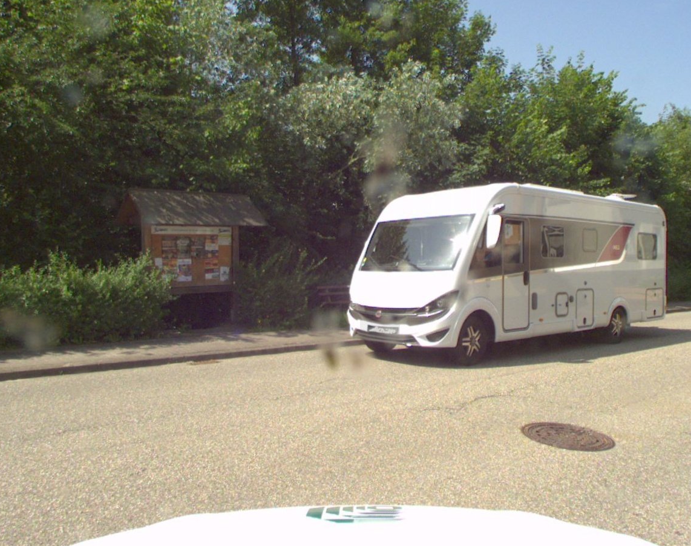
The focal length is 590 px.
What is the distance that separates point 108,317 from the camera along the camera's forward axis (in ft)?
30.6

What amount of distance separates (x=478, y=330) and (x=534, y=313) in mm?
1351

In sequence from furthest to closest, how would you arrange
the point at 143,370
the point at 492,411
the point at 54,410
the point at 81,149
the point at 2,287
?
the point at 81,149 → the point at 2,287 → the point at 143,370 → the point at 492,411 → the point at 54,410

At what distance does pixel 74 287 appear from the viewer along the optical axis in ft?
29.3

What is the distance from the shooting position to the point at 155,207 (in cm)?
1071

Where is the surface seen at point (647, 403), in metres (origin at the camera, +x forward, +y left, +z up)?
(6.54, -3.37, -1.44)

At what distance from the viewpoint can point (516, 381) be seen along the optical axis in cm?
735

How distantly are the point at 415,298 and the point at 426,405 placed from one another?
2975mm

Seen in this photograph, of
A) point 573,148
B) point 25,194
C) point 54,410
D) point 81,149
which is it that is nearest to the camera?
point 54,410

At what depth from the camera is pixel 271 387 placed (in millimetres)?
6779

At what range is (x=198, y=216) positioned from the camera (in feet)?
36.3

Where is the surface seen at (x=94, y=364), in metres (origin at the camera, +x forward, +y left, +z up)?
(7.81, 3.35, -1.20)

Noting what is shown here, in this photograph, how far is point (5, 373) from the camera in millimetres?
7140

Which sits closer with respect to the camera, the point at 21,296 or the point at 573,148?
the point at 21,296

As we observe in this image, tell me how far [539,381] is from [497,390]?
0.94m

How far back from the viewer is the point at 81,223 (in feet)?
38.3

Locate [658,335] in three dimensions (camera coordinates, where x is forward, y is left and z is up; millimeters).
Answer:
(12698, -6774, -1331)

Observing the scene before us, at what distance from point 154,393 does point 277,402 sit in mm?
1438

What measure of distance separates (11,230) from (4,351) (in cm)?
315

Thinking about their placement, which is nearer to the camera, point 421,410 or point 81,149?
point 421,410

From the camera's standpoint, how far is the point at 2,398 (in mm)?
5981

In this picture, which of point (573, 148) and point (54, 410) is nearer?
point (54, 410)

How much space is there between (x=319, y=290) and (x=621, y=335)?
7.01 meters
